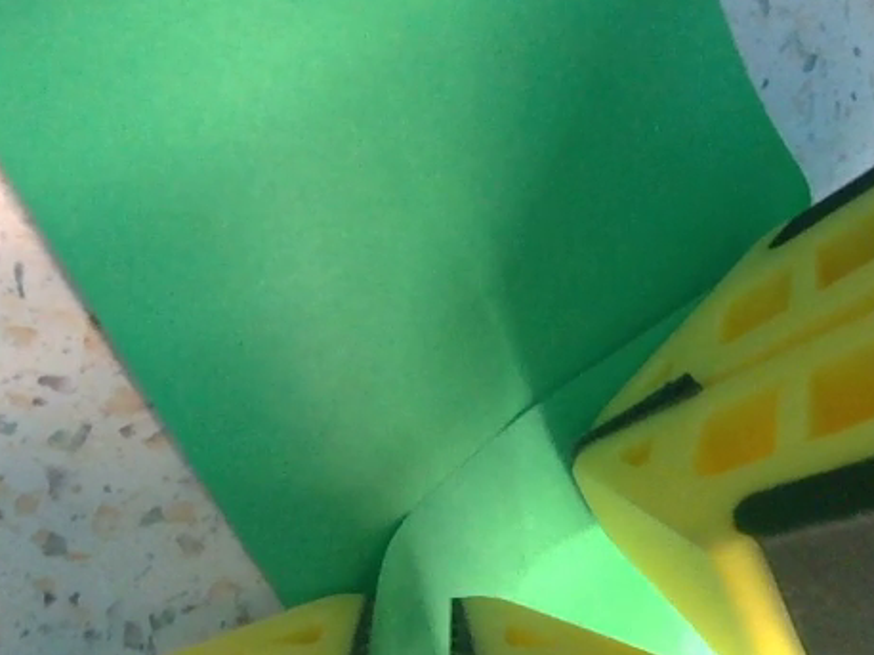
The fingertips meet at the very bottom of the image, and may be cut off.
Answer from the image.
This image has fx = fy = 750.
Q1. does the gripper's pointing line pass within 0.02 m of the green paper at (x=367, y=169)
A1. no

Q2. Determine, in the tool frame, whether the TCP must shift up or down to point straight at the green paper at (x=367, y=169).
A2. up

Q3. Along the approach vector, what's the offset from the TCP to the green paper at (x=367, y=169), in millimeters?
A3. 23 mm

